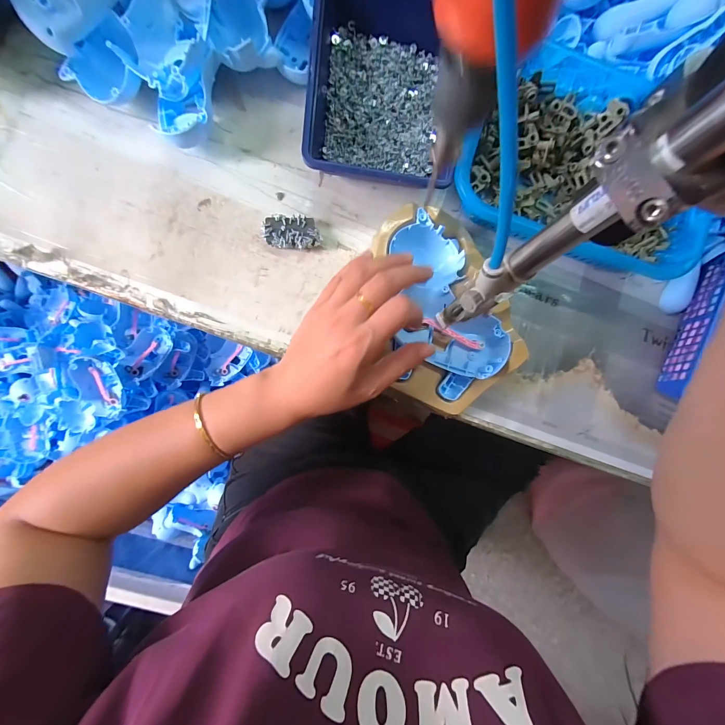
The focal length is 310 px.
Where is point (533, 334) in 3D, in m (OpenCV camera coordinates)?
(0.193, -0.032, 0.347)

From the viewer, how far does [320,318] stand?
0.229m

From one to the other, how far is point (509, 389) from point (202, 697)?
13.10 inches

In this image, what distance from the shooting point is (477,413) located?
0.338 m

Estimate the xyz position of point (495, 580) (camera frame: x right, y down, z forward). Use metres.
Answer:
(0.454, 0.743, 1.045)

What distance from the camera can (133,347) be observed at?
1.930ft

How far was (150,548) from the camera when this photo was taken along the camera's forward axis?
0.672 m

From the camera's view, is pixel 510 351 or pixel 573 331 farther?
pixel 573 331

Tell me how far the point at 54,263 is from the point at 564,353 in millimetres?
545

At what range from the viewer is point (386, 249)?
286 millimetres

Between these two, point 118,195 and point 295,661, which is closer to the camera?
point 295,661

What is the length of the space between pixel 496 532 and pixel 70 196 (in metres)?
1.304

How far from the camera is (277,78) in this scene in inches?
13.19

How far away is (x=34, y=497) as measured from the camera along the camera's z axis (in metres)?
0.218

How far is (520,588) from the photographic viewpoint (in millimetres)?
1014

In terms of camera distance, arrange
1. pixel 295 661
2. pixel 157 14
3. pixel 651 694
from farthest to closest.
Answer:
pixel 157 14
pixel 651 694
pixel 295 661

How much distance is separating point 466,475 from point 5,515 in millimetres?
488

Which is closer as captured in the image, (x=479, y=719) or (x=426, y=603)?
(x=479, y=719)

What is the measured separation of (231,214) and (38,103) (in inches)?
8.66

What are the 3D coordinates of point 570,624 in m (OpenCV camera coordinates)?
(0.684, 0.862, 1.008)

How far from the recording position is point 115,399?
57.7 centimetres

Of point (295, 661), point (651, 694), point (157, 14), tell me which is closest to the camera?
point (295, 661)

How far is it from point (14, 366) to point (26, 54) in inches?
25.59
